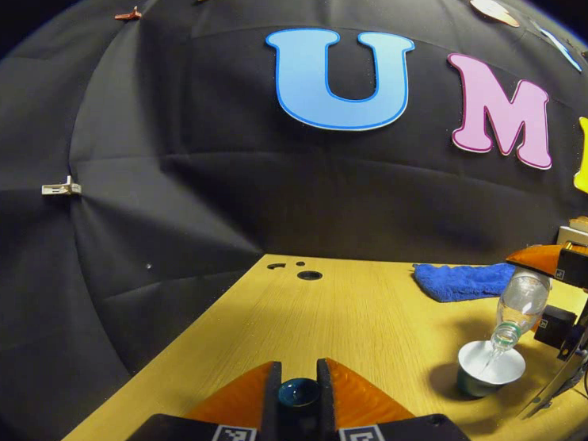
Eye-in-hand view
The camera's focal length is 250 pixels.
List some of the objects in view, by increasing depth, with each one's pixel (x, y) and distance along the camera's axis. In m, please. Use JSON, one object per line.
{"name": "blue cloth", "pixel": [442, 283], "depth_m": 0.439}
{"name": "blue letter U", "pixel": [303, 91], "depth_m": 0.446}

